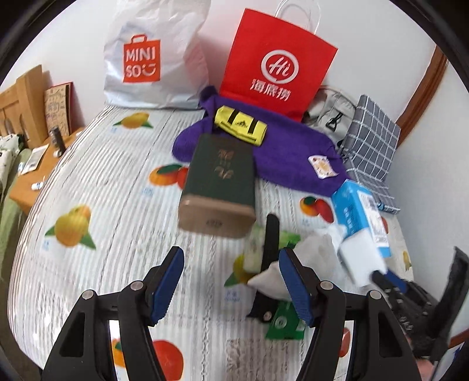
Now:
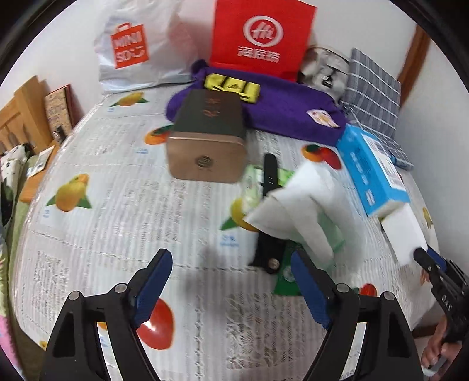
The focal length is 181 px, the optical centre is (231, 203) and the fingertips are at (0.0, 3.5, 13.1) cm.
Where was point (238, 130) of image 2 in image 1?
[250, 198]
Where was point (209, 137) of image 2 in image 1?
[222, 205]
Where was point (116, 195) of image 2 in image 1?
[121, 239]
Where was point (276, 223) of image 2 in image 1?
[274, 287]
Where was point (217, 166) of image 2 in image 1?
[224, 227]
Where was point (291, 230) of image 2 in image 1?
[286, 294]
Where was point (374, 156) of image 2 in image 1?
[365, 215]
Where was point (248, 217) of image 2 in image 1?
[251, 281]
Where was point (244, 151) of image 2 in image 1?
[254, 220]
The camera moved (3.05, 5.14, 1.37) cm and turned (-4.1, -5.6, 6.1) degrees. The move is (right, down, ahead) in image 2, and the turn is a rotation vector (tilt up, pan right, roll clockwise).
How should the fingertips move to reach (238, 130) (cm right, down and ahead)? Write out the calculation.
Match in image 1: (250, 198)
Lens distortion: too large to triangulate
Depth by eye ≈ 17.3 cm
Right of the camera ≈ 0.7 cm
Down from the camera ≈ -7.5 cm
Offset = (right, down, depth) - fingertips = (0.7, -7.5, 17.3) - (0.0, 3.5, 13.1) = (0.7, -11.0, 4.2) cm
Between the fingers? no
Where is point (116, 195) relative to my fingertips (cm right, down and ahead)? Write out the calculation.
Match in image 1: (121, 239)
Lens distortion: too large to triangulate
Depth by eye ≈ 18.4 cm
Right of the camera ≈ -13.7 cm
Down from the camera ≈ -1.0 cm
Offset = (right, down, depth) - fingertips = (-13.7, -1.0, 18.4) - (0.0, 3.5, 13.1) = (-13.7, -4.5, 5.3) cm
Between the fingers? no
